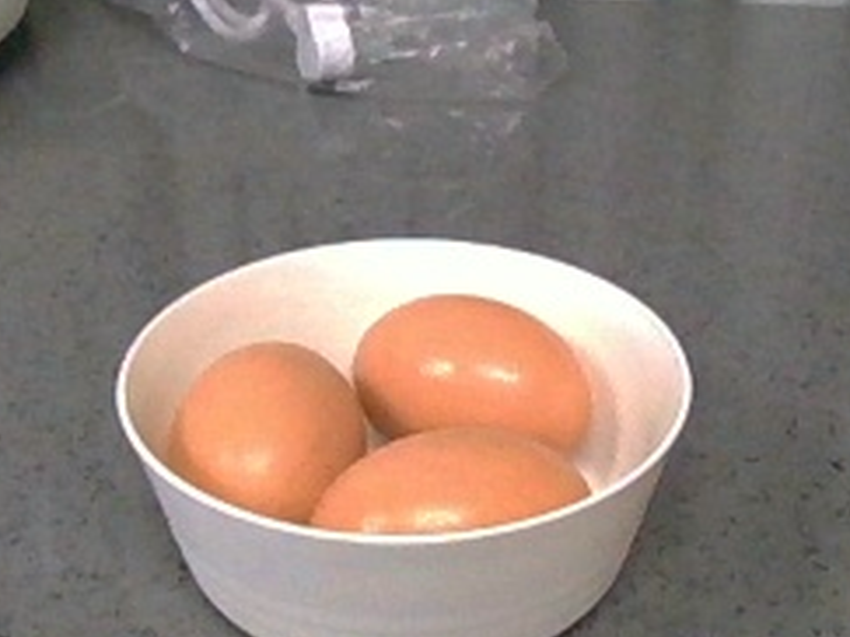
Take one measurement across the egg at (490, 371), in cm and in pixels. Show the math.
Physical size ≈ 5.5 cm
Endpoints: (354, 356), (594, 384)
Size in pixels = √((594 - 354)² + (384 - 356)²) = 242 px
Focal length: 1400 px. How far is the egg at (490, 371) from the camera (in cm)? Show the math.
Distance from the camera = focal length × physical size / size in pixels = 1400 × 5.5 / 242 = 31.8 cm
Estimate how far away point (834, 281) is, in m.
0.43
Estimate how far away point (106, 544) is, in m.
0.32
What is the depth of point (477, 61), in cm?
57.6
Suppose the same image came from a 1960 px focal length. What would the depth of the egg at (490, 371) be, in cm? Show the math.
Distance from the camera = focal length × physical size / size in pixels = 1960 × 5.5 / 242 = 44.5 cm
